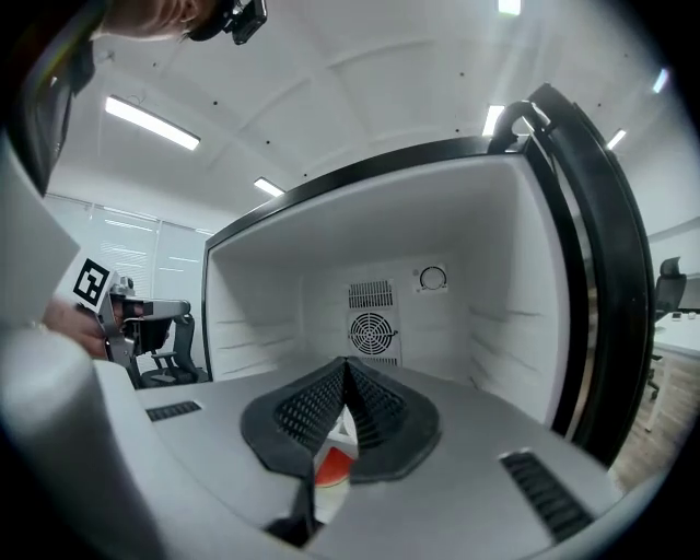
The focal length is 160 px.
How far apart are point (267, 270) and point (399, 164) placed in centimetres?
28.8

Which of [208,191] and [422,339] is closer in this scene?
[422,339]

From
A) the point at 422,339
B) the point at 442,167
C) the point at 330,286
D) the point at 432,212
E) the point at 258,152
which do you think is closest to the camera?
the point at 442,167

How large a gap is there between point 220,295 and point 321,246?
0.584ft

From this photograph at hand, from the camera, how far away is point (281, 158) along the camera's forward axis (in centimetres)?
248.3

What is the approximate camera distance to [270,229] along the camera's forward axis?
17.2 centimetres

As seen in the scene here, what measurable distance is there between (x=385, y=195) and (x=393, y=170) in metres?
0.02

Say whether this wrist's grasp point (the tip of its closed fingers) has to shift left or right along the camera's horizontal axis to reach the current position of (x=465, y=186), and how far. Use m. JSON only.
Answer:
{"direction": "right", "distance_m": 0.102}

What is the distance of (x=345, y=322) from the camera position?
1.092 ft

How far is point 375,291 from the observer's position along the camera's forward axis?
1.023 ft

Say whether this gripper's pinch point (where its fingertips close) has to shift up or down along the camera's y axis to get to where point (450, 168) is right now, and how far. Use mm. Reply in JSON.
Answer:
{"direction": "up", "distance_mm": 135}

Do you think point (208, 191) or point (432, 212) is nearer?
point (432, 212)

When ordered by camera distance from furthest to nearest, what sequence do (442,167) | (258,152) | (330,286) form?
1. (258,152)
2. (330,286)
3. (442,167)

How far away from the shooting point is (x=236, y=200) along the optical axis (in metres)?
2.84

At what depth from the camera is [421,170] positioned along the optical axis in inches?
3.98

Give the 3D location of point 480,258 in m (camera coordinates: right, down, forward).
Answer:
(0.158, -0.027, 0.165)

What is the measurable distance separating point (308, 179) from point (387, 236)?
3767mm

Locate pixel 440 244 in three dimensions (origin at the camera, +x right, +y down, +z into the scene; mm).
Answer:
(142, -57, 233)

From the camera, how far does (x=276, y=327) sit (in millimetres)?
312

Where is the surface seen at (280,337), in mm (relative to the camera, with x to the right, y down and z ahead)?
(-141, 117, 318)

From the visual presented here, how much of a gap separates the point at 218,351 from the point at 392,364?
0.30 meters

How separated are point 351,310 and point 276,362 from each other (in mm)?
188

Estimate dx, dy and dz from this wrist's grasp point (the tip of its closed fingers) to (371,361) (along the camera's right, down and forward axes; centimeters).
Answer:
(5.2, 10.5, 19.7)

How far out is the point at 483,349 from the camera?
16.8 cm

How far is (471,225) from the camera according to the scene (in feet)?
0.54

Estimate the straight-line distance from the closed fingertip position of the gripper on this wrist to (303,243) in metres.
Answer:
0.16

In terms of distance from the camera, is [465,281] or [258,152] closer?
[465,281]
